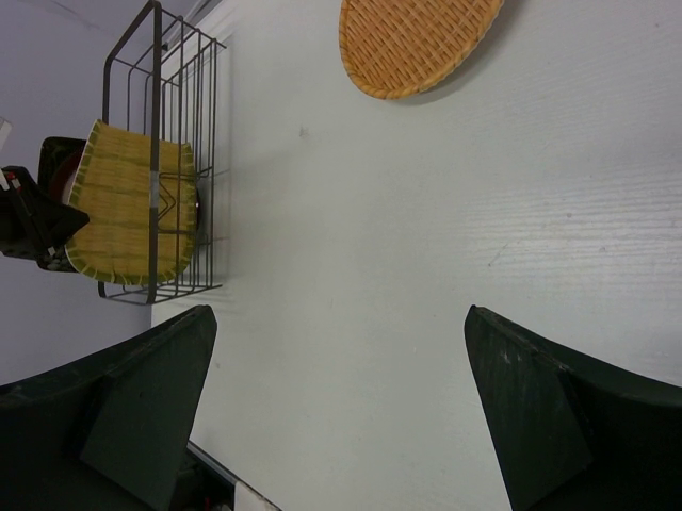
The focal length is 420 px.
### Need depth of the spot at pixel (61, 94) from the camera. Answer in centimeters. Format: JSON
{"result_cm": 75.4}

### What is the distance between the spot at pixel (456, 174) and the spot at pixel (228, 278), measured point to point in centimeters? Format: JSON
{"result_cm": 37.8}

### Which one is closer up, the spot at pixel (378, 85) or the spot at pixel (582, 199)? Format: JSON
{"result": "spot at pixel (582, 199)"}

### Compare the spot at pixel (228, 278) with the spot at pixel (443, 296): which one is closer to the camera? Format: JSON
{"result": "spot at pixel (443, 296)"}

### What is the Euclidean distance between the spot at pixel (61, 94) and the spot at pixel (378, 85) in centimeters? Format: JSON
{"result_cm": 67.9}

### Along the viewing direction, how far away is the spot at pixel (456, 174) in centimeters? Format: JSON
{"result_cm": 32.6}

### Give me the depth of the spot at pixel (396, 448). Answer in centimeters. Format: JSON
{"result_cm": 36.1}

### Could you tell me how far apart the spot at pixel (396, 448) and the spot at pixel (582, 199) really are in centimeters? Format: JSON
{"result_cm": 24.8}

